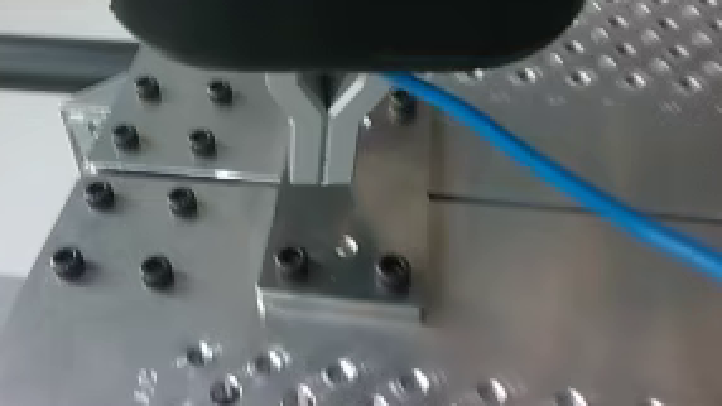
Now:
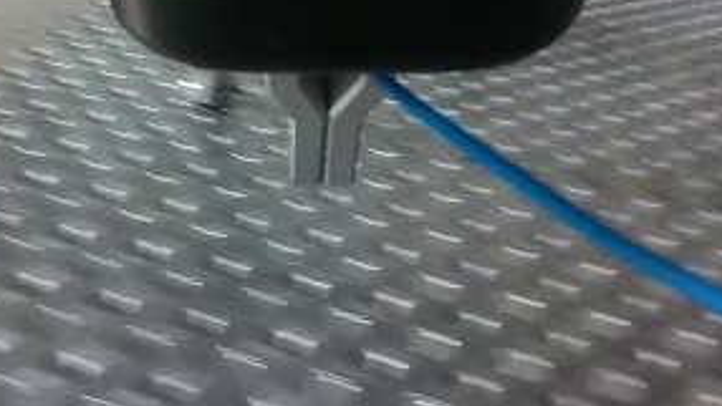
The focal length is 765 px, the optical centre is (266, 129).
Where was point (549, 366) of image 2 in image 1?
out of view
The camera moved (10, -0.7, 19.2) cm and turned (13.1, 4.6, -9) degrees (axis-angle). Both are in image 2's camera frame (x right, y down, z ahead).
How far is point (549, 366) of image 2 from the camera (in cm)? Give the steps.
Same point in image 1: out of view, so can't triangulate
Estimated depth: about 16.7 cm
